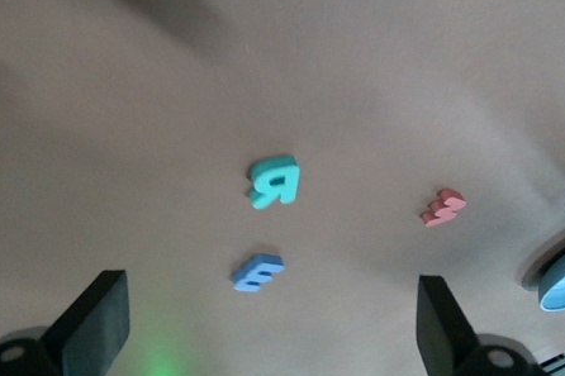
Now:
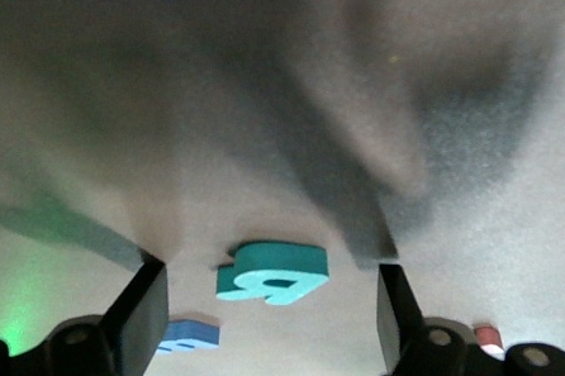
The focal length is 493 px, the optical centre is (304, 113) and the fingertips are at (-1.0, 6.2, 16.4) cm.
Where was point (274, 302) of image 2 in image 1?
[285, 200]
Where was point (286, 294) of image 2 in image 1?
[287, 190]
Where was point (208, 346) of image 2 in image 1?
[278, 268]
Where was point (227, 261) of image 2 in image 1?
[250, 185]
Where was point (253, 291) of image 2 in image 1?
[270, 194]
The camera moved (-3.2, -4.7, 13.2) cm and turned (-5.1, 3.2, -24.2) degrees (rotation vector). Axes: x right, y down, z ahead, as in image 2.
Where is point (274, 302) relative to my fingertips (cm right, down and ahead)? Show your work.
In image 1: (285, 200)
Lens distortion: small
Corrected for the turn = (285, 200) rotated by (5.1, -3.2, 24.2) degrees = (234, 136)
Disparity in y = 136 − 302 = -166 px
Pixels from centre = 136 − 113 = 23 px
Depth = (focal length × move down − pixels from centre × move ahead) ÷ disparity = (493 × (-4.7) − 23 × 13.2) ÷ (-166) = (-2317.1 − 303.6) ÷ (-166) = -2620.7 ÷ (-166) = 15.8 cm
Right of the camera = (x − centre x) × depth ÷ focal length = (274 − 304) × 15.8 ÷ 493 = -1.0 cm
Down from the camera = (y − centre y) × depth ÷ focal length = (302 − 113) × 15.8 ÷ 493 = 6.1 cm
Offset = (right, down, depth) − fingertips = (-1.0, 6.1, 15.8) − (-1.0, 6.2, 16.4) = (0.0, -0.1, -0.6) cm
If I closed now, would that point be between the fingertips? yes
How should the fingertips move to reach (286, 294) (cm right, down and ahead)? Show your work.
In image 1: (287, 190)
Lens distortion: small
Corrected for the turn = (287, 190) rotated by (5.1, -3.2, 24.2) degrees = (240, 128)
Disparity in y = 128 − 294 = -166 px
Pixels from centre = 128 − 113 = 15 px
Depth = (focal length × move down − pixels from centre × move ahead) ÷ disparity = (493 × (-4.7) − 15 × 13.2) ÷ (-166) = (-2317.1 − 198) ÷ (-166) = -2515.1 ÷ (-166) = 15.2 cm
Right of the camera = (x − centre x) × depth ÷ focal length = (286 − 304) × 15.2 ÷ 493 = -0.6 cm
Down from the camera = (y − centre y) × depth ÷ focal length = (294 − 113) × 15.2 ÷ 493 = 5.6 cm
Offset = (right, down, depth) − fingertips = (-0.6, 5.6, 15.2) − (-1.0, 6.2, 16.4) = (0.4, -0.6, -1.2) cm
If I closed now, would that point be between the fingertips? yes
